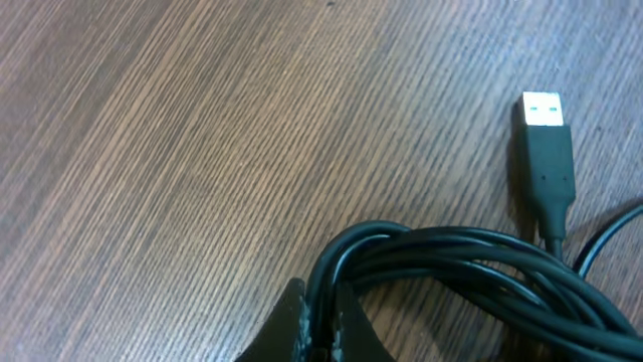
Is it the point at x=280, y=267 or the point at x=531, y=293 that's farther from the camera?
The point at x=280, y=267 is farther.
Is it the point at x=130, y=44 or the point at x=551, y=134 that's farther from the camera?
The point at x=130, y=44 is farther.
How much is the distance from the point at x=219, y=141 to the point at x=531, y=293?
It's about 11.7 cm.
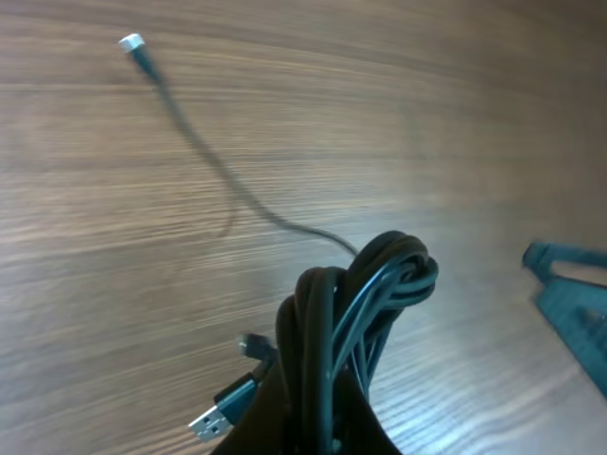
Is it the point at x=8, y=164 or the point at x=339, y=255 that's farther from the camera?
The point at x=339, y=255 is farther.
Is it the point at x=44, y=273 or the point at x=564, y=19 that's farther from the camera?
The point at x=564, y=19 is farther.
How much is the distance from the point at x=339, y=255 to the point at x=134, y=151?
It's about 18.0 cm.
